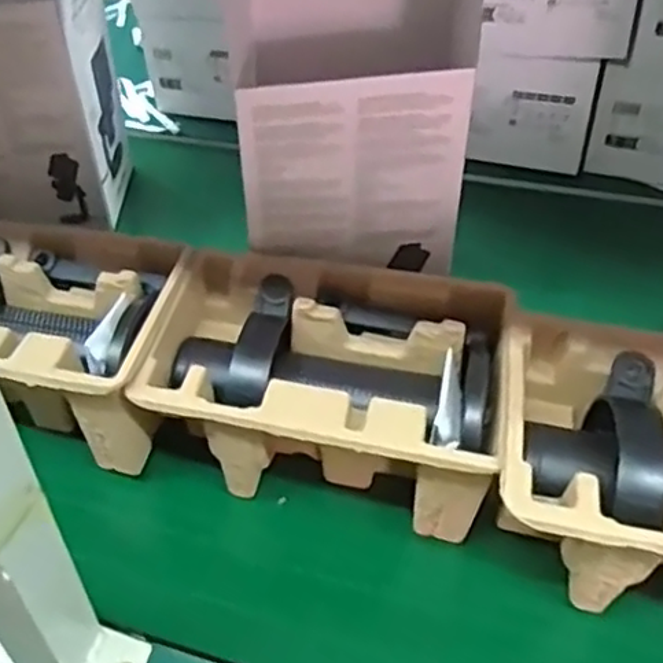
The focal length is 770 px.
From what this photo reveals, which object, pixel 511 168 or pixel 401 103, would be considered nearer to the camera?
pixel 401 103

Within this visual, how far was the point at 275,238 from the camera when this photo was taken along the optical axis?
21.59 inches

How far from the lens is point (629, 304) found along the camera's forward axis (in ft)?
2.519

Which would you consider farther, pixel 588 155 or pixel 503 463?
pixel 588 155

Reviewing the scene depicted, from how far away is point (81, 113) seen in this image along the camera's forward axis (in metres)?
0.622

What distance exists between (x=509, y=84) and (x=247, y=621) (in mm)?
509

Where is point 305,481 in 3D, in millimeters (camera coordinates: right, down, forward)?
(-19, 102, 542)

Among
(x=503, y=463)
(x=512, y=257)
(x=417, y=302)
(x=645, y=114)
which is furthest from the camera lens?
(x=512, y=257)

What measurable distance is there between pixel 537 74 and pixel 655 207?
0.162m

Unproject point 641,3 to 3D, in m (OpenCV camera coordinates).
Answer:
(0.249, -0.267, 0.646)

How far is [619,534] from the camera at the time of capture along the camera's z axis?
0.412 m

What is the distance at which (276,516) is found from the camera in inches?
21.15

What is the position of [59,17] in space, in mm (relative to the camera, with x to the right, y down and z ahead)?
(-212, -246, 569)

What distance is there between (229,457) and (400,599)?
6.05 inches

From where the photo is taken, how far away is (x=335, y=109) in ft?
1.609

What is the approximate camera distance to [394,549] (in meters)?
0.538

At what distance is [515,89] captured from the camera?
720mm

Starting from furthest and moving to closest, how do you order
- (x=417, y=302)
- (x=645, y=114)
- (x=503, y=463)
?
(x=645, y=114), (x=417, y=302), (x=503, y=463)

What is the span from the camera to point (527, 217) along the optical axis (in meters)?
0.776

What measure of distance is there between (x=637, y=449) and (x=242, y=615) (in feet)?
0.888

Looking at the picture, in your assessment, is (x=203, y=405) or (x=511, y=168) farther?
(x=511, y=168)

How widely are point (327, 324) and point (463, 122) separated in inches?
6.17

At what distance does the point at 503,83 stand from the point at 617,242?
0.185m
